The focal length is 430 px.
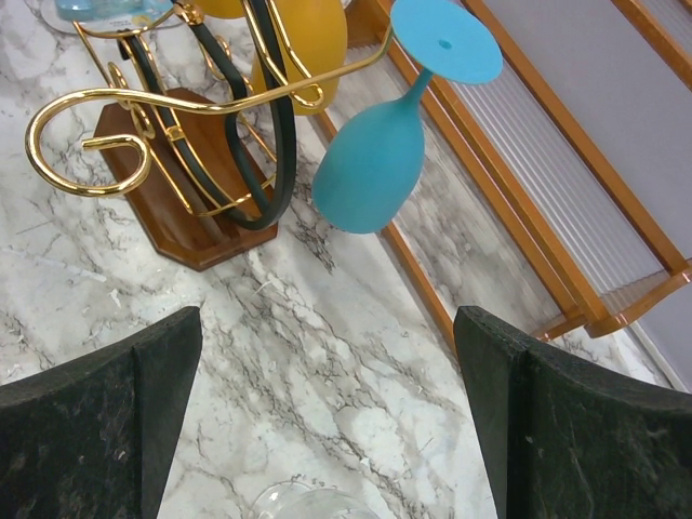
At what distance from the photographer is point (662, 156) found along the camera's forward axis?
0.411 meters

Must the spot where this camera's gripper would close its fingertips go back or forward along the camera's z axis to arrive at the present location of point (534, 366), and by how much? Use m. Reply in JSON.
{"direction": "back", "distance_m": 0.058}

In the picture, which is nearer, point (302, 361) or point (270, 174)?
point (302, 361)

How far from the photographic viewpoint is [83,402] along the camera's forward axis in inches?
3.16

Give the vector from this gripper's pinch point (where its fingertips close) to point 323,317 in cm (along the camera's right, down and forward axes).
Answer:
(-1.8, 3.9, 28.8)

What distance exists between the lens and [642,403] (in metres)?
0.062

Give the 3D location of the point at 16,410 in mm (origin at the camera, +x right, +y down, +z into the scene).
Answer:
(-51, 23, 65)

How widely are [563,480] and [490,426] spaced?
1.51 inches

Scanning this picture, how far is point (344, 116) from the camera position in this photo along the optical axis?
1.846 feet

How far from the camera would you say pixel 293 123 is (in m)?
0.250

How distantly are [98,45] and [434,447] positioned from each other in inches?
22.86

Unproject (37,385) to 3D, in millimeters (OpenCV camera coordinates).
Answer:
(-60, 24, 82)

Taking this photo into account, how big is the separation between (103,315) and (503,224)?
0.473m

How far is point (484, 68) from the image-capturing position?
0.821 ft

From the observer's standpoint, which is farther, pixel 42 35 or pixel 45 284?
pixel 42 35

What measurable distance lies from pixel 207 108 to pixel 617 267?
1.226 feet

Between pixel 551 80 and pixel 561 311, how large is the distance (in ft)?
0.891

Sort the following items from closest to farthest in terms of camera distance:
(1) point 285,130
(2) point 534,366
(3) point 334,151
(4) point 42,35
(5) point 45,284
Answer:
(2) point 534,366, (1) point 285,130, (3) point 334,151, (5) point 45,284, (4) point 42,35

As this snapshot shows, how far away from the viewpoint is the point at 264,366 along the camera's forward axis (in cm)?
40.0

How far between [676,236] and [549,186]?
0.139m

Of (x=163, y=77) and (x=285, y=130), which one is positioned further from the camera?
(x=163, y=77)

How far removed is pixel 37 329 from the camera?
356 mm

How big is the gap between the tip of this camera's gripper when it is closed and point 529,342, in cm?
6.8

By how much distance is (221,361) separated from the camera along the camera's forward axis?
0.390m

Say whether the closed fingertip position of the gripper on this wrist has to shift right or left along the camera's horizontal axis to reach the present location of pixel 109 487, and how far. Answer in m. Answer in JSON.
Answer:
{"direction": "left", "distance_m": 0.044}

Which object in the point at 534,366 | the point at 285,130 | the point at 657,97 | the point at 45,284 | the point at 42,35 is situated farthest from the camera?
the point at 42,35

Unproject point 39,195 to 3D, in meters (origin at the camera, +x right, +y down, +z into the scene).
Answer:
(-0.295, -0.063, 0.403)
